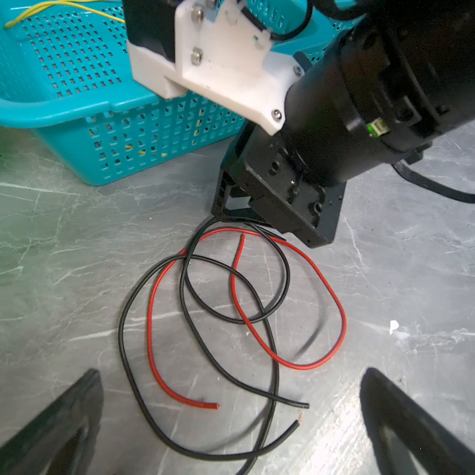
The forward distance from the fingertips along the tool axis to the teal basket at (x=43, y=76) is 26.5 cm.
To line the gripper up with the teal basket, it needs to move 20.6 cm to the left.
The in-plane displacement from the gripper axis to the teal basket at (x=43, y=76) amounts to 20.6 cm to the left and 10.0 cm up.
